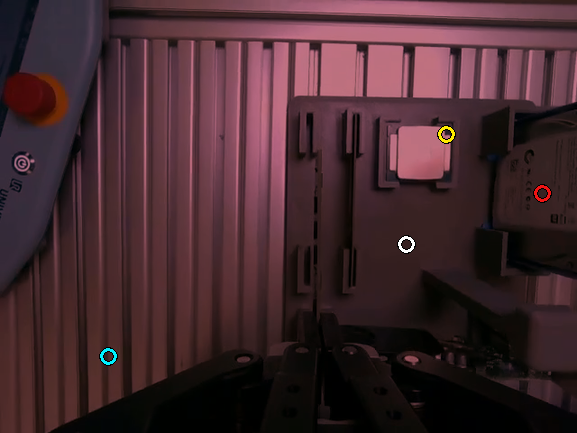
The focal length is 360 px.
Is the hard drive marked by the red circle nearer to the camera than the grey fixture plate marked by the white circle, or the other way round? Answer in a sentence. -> In the depth comparison of the grey fixture plate marked by the white circle and the hard drive marked by the red circle, the closer one is the hard drive.
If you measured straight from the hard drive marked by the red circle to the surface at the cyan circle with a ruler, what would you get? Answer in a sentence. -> Taking depth into account, the hard drive marked by the red circle and the surface at the cyan circle are 0.367m apart.
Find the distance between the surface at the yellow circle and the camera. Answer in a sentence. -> The surface at the yellow circle has a depth from the camera of 0.284m.
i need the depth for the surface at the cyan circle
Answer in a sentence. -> In camera coordinates, the surface at the cyan circle has a depth of 0.312m.
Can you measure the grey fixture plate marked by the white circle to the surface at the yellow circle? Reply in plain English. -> Straight-line distance, the grey fixture plate marked by the white circle to the surface at the yellow circle: 0.095m.
